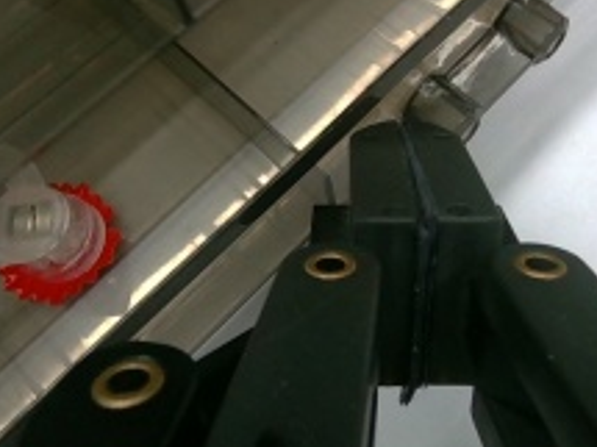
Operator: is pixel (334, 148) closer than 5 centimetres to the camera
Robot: No
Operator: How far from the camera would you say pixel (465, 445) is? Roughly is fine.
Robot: Approximately 10 centimetres
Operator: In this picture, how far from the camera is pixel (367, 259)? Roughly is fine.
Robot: Approximately 7 centimetres
